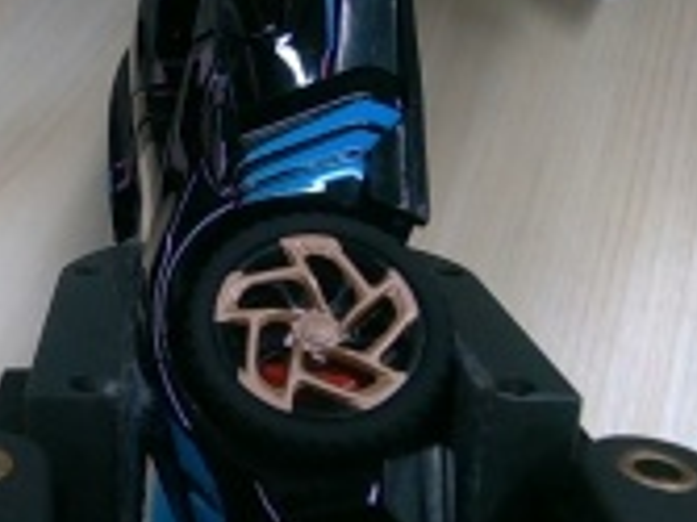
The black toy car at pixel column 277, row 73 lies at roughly 3.5 inches from the camera.
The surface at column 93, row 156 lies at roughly 6.3 inches from the camera.
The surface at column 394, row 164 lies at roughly 3.5 inches from the camera.
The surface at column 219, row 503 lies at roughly 3.0 inches from the camera.
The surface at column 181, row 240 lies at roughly 3.2 inches from the camera.
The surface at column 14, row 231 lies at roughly 5.9 inches from the camera.
